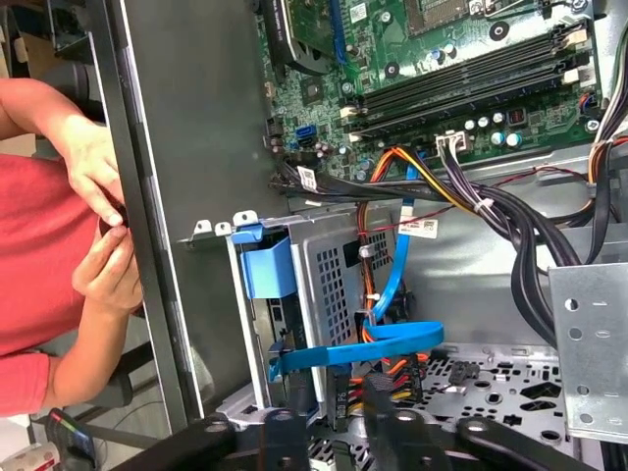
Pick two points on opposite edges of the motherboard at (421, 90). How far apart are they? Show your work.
True size: about 25.3 cm
Opposite edges: (264, 90), (600, 90)
Apparent size = 600 - 264 = 336 px
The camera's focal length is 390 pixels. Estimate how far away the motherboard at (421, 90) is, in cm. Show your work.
Distance from the camera = focal length * true size / apparent size = 390 * 25.3 / 336 = 29.4 cm
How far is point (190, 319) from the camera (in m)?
0.242
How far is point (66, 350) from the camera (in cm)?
69.7
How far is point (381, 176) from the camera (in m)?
0.271
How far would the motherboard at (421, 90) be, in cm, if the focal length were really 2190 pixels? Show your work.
Distance from the camera = focal length * true size / apparent size = 2190 * 25.3 / 336 = 164.9 cm
